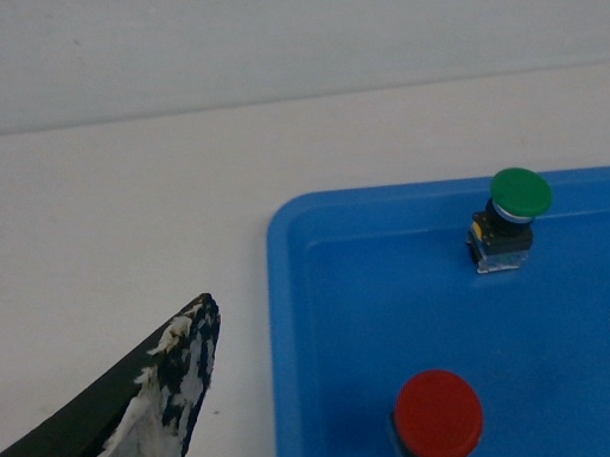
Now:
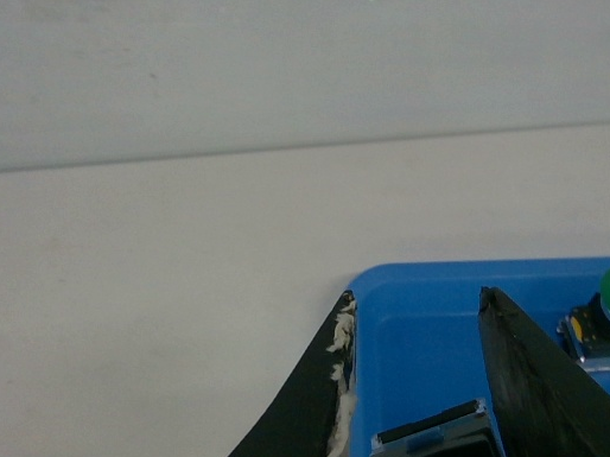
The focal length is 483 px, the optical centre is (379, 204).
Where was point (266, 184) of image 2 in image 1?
[198, 141]
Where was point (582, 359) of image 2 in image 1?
[484, 257]
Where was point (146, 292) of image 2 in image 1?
[85, 240]
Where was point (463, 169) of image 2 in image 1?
[383, 118]
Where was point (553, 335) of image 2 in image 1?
[464, 246]
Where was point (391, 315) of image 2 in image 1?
[319, 240]
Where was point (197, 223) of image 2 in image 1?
[132, 179]
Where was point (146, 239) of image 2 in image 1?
[82, 195]
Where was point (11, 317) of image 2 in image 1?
out of view
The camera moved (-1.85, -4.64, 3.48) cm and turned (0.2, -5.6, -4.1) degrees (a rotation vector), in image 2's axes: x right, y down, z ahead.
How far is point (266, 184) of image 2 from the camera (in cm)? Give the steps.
Match in image 1: (198, 141)
Lens distortion: small
Corrected for the turn = (198, 141) rotated by (-0.2, 5.6, 4.1) degrees = (255, 134)
Disparity in y = 134 - 184 = -50 px
Pixels from centre = 134 - 204 = -70 px
Depth = (focal length · move down - pixels from centre · move ahead) / disparity = (483 · (-4.64) - (-70) · 3.48) / (-50) = (-2241.12 - (-243.6)) / (-50) = -1997.52 / (-50) = 40.0 cm
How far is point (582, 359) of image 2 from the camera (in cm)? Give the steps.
Match in image 1: (484, 257)
Lens distortion: small
Corrected for the turn = (484, 257) rotated by (-0.2, 5.6, 4.1) degrees = (530, 269)
Disparity in y = 269 - 359 = -90 px
Pixels from centre = 269 - 204 = 65 px
Depth = (focal length · move down - pixels from centre · move ahead) / disparity = (483 · (-4.64) - 65 · 3.48) / (-90) = (-2241.12 - 226.2) / (-90) = -2467.32 / (-90) = 27.4 cm
